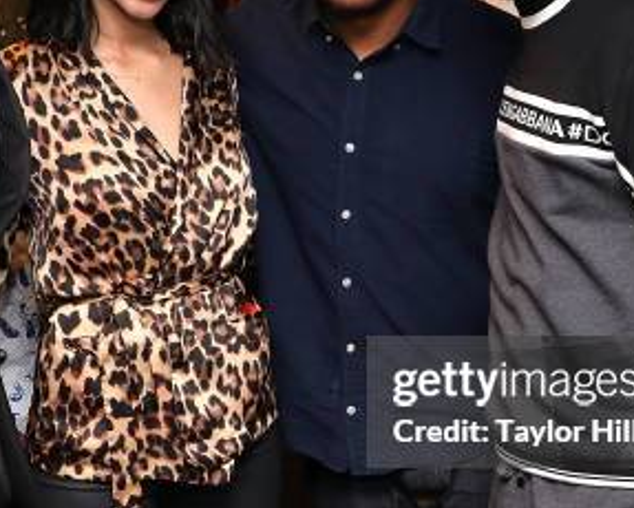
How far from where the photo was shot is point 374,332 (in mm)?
2017

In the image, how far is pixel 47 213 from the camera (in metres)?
1.78

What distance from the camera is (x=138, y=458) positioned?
184 centimetres

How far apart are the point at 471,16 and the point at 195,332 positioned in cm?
66

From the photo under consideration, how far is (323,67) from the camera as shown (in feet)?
6.73

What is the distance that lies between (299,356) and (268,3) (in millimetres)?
595

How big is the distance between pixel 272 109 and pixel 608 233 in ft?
2.22

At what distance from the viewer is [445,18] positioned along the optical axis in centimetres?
205

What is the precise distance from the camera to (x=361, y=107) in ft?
6.59

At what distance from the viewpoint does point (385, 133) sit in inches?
78.6

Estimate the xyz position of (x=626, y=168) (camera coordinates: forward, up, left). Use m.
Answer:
(1.50, 0.09, -0.34)

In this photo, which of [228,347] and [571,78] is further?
[228,347]

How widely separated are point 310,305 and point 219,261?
0.71 ft

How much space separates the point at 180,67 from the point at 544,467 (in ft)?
2.60

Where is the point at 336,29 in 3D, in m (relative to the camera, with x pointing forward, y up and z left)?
(2.07, 0.35, -0.03)

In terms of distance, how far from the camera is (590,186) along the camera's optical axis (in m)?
1.56

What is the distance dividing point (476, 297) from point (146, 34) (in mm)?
630

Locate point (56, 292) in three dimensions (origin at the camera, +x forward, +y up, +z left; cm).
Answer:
(180, -5, 35)

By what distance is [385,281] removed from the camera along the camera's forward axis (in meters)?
2.00

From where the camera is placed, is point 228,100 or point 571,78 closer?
point 571,78

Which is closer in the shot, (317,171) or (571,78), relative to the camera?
(571,78)
